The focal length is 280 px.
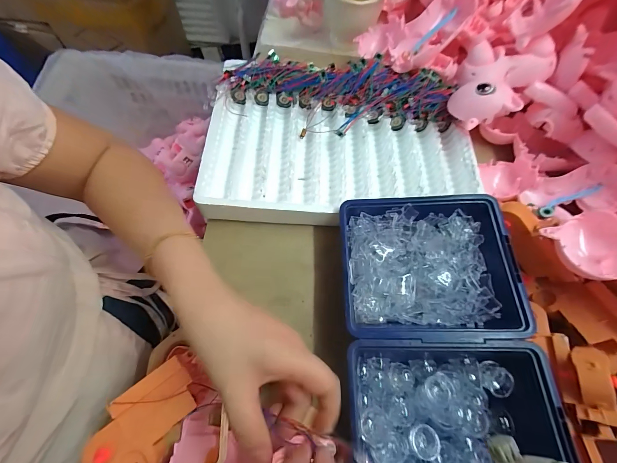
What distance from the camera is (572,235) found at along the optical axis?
0.919 ft

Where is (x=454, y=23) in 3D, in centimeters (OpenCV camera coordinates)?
(19.7, -28.0, 37.4)

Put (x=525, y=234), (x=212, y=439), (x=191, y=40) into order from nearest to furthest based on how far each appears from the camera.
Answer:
1. (x=212, y=439)
2. (x=525, y=234)
3. (x=191, y=40)

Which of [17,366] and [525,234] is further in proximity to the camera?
[525,234]

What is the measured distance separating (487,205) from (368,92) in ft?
0.727

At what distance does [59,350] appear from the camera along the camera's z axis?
0.736ft

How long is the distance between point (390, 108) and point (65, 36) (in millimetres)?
1437

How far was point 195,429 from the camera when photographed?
23.8 cm

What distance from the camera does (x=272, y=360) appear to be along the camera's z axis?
0.181 m

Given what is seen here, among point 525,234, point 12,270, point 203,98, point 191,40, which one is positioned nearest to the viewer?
point 12,270

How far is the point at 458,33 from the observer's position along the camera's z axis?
37.0 centimetres

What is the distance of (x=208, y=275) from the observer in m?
0.208

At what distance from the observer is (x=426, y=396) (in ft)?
0.843

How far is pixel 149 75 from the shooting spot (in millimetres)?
927

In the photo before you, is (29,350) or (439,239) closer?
(29,350)

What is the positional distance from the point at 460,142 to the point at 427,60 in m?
0.122

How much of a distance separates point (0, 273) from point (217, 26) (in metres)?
1.588

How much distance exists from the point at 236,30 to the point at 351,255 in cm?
149.0

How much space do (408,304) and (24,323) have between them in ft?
1.028

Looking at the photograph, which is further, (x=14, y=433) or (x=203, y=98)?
(x=203, y=98)

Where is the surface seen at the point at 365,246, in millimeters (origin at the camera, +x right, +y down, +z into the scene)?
(63, 17, 302)

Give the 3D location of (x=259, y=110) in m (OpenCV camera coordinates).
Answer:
(-0.073, -0.181, 0.413)

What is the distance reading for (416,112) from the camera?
386mm
